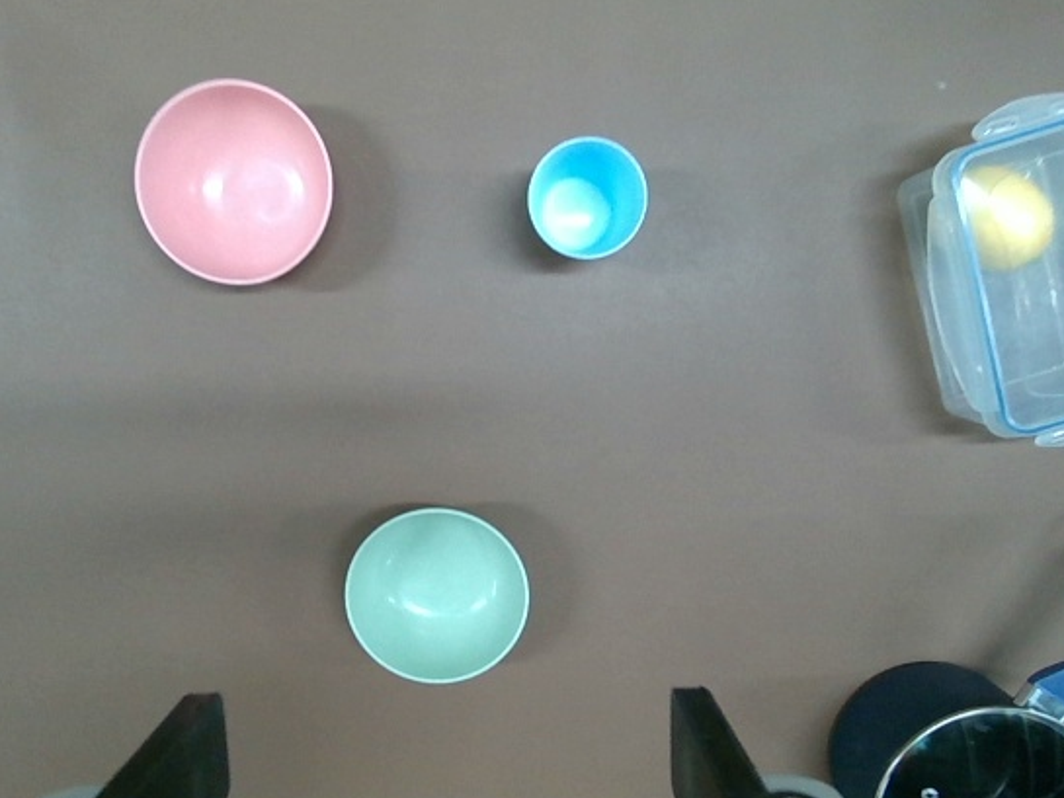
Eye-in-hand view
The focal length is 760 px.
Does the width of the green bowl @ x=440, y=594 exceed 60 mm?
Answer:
Yes.
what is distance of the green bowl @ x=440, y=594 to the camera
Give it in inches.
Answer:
23.6 in.
